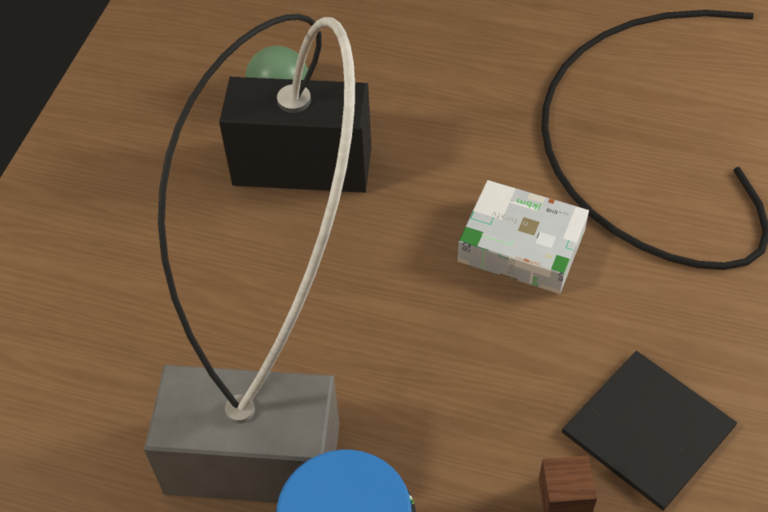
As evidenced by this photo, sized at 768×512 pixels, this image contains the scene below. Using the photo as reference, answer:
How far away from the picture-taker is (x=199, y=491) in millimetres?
789

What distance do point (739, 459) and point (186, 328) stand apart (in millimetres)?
403

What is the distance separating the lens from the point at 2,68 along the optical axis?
7.039 feet

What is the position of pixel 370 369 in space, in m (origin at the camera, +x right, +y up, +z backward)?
(-0.011, -0.086, -0.856)

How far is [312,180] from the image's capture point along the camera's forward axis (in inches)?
37.31

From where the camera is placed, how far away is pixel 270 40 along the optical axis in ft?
3.51

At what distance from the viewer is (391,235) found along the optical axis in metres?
0.93

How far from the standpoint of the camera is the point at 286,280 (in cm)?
90.6

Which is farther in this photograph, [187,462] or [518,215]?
[518,215]

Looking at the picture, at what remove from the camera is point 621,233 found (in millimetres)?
918

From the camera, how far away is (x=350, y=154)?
91.7 cm

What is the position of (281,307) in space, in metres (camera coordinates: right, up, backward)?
(-0.081, -0.041, -0.891)

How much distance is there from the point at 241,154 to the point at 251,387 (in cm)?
26.3

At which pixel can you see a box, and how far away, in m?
(522, 236), 0.891 m

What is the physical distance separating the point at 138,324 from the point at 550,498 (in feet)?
1.14

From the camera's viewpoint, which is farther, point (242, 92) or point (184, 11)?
point (184, 11)

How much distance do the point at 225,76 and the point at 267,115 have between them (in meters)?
0.16
